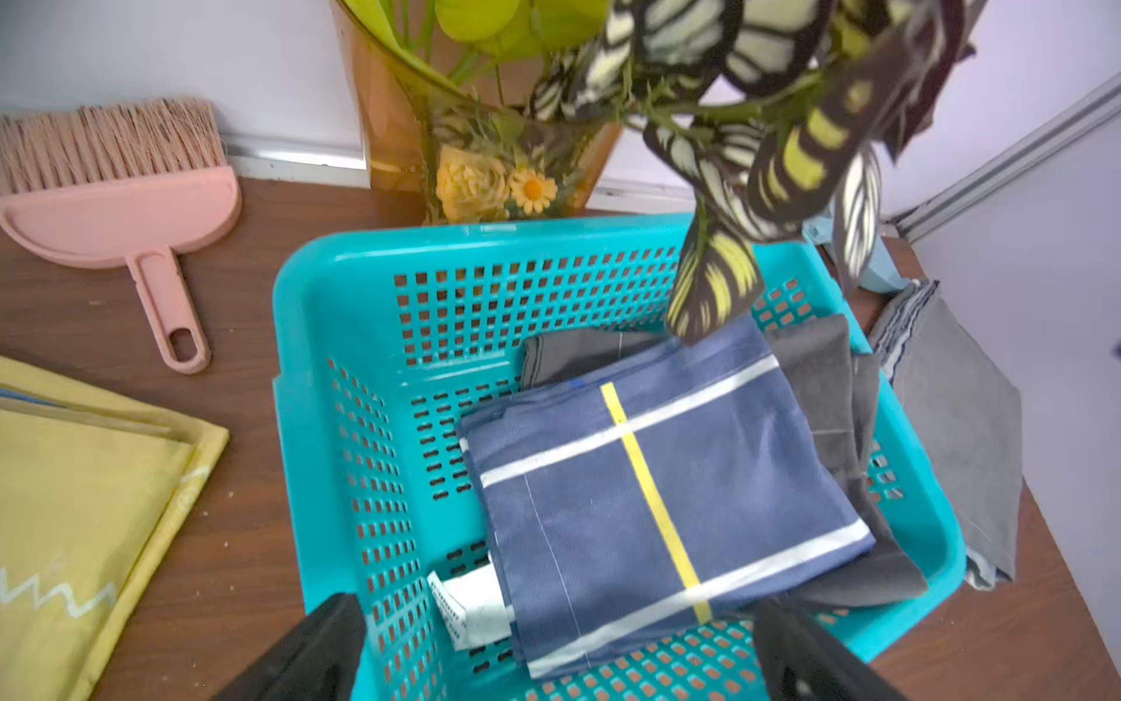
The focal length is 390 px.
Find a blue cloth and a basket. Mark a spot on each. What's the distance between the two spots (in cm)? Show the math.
Blue cloth: pixel (597, 592), depth ≈ 23.6 cm
Basket: pixel (410, 312), depth ≈ 22.9 cm
Difference in the image plane ≈ 19.1 cm
Depth difference = 23.6 - 22.9 = 0.7 cm
Total distance = sqrt(difference in the image plane^2 + depth difference^2) = sqrt(19.1^2 + 0.7^2) = 19.1 cm
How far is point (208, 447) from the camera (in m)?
0.221
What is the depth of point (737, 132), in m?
0.128
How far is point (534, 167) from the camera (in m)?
0.200
